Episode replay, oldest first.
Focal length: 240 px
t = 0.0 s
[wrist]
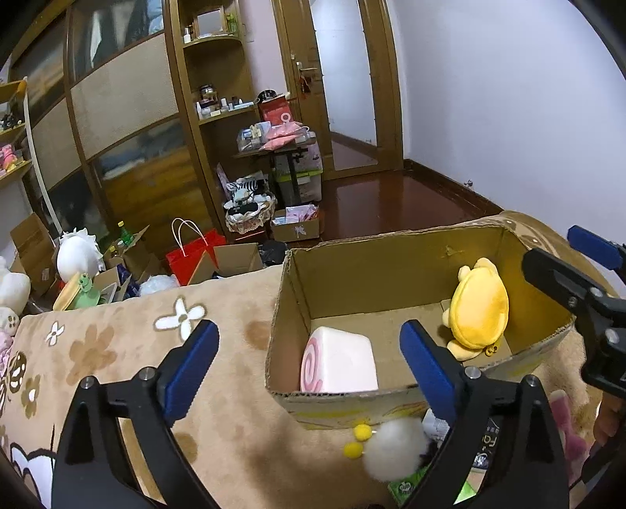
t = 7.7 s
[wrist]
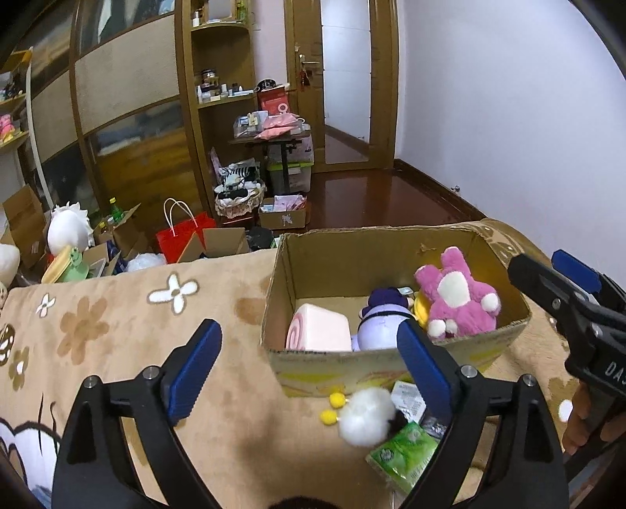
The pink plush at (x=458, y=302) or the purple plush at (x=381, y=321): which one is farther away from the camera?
purple plush
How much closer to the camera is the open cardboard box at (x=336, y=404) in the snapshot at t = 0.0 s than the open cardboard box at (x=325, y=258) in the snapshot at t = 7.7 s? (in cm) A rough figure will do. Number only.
16
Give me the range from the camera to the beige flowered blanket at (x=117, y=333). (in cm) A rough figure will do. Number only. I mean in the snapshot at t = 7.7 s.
28
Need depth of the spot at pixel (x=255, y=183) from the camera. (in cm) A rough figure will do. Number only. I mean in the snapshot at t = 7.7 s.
123
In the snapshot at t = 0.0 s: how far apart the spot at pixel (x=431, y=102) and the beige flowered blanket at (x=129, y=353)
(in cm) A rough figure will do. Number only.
201
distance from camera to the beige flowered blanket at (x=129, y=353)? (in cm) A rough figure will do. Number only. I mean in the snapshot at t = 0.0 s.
27
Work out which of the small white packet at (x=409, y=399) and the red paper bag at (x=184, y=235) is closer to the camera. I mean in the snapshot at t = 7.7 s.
small white packet
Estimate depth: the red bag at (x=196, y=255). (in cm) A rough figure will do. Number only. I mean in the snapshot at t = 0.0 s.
76
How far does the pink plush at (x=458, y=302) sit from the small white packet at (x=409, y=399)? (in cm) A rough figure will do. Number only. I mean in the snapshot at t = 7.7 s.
11
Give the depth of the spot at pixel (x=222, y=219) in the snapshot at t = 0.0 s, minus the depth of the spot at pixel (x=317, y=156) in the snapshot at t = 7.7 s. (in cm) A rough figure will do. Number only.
-60
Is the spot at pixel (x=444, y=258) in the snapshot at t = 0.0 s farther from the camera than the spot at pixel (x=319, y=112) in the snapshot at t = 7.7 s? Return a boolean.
False
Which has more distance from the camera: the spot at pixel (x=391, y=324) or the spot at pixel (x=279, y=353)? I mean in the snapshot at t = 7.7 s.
spot at pixel (x=391, y=324)
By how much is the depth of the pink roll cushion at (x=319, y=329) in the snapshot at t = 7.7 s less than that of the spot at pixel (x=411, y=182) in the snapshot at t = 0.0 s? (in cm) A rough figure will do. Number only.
155
